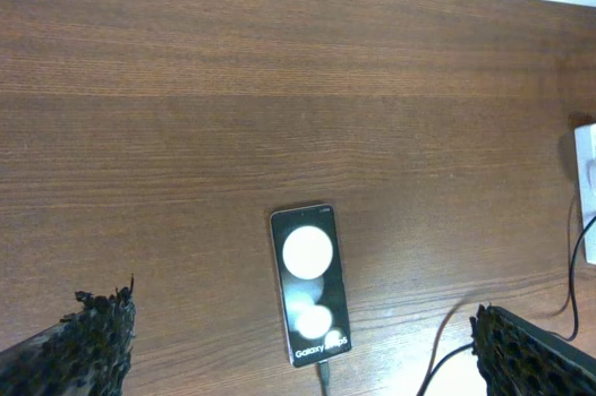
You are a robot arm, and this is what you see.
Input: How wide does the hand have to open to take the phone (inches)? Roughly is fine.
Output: 3 inches
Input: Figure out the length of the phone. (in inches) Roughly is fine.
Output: 6 inches
